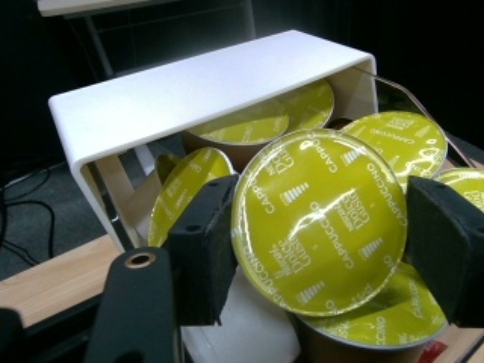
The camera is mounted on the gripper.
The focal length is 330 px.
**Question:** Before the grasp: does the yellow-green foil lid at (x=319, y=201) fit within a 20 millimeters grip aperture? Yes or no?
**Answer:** no

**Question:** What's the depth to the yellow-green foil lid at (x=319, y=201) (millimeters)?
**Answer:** about 84 millimeters

